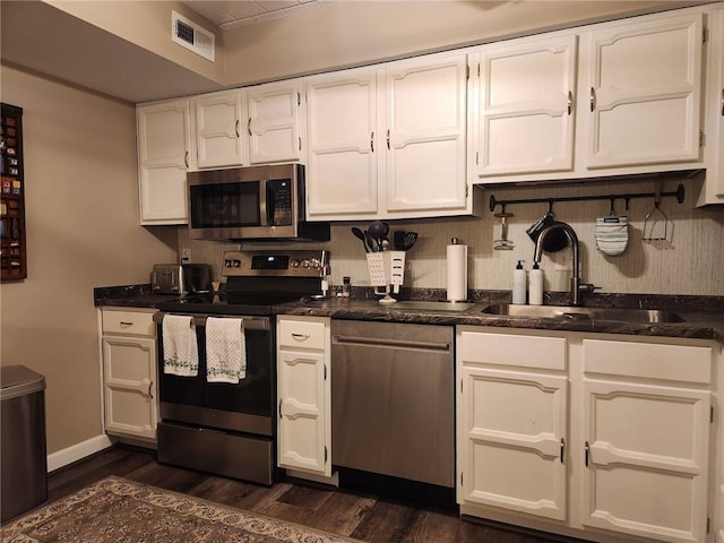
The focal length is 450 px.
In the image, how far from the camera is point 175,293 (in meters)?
2.96

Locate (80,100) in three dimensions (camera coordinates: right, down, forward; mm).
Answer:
(-1661, -1013, 2668)

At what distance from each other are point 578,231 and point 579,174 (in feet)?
1.24

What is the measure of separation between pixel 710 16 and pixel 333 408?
2.33 m

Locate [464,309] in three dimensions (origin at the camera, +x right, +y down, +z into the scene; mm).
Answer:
(489, 181, 2158)

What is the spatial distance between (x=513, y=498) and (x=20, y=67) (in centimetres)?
319

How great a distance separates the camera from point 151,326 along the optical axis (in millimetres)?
2637

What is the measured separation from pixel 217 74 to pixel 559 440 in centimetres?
259

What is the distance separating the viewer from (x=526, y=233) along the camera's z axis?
2.39 metres

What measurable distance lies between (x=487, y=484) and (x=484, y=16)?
2.11 m

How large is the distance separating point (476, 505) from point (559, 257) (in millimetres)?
1265

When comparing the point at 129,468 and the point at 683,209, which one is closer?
the point at 683,209

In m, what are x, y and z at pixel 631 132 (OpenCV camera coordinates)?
(1.15, -0.59, 1.92)

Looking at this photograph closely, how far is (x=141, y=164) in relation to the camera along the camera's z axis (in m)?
2.99

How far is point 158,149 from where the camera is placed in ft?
9.64

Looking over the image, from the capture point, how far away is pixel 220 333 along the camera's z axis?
235cm

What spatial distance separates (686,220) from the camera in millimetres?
2121

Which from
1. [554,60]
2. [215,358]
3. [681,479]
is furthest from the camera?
[215,358]

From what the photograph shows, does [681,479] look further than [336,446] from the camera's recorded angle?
No

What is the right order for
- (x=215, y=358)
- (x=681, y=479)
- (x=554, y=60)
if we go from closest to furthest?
(x=681, y=479) < (x=554, y=60) < (x=215, y=358)

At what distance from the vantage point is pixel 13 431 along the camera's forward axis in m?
2.03

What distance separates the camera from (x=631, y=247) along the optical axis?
221 centimetres
